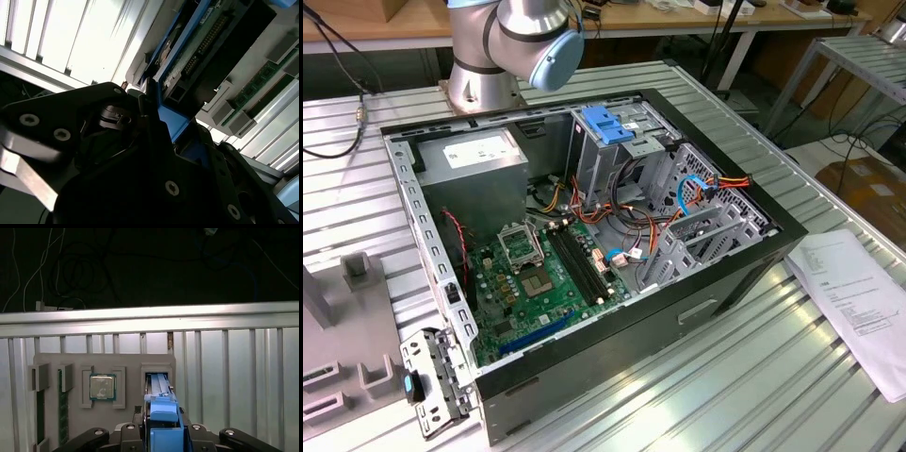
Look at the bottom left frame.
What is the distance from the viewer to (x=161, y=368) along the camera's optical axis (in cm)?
23.6

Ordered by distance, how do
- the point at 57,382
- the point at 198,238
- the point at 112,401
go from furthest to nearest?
the point at 198,238, the point at 112,401, the point at 57,382

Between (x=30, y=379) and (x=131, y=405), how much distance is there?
0.140m

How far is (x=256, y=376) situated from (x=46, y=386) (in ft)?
0.998

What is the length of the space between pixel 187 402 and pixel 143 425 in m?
0.171

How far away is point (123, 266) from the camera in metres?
1.080

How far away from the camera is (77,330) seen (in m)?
0.273

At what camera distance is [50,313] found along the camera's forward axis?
0.272 metres

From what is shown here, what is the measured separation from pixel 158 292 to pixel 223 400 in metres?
0.900

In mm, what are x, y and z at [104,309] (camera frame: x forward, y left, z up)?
(270, 65, 48)

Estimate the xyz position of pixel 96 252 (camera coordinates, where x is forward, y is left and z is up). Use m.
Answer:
(1.080, 0.310, 0.530)

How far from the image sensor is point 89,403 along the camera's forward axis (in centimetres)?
25.8

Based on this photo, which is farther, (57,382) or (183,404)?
(183,404)

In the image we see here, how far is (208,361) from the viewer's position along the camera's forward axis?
0.888 ft

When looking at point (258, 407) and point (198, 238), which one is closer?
point (258, 407)

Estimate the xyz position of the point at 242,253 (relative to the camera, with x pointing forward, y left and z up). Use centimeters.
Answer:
(107.2, -54.3, 52.2)

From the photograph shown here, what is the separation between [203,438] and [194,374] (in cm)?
17.8

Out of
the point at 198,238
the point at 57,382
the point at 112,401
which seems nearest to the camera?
the point at 57,382

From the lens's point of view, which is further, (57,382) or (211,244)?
(211,244)

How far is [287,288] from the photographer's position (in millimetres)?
1081

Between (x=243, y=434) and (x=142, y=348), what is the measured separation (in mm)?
187

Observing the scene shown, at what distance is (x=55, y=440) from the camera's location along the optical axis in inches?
10.51

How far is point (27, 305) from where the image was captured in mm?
1108
